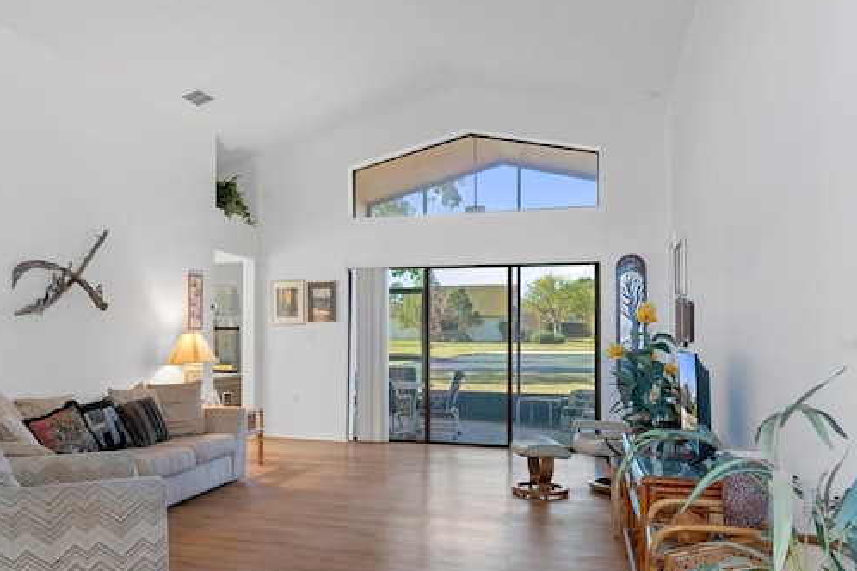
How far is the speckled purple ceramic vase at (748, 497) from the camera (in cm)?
238.9
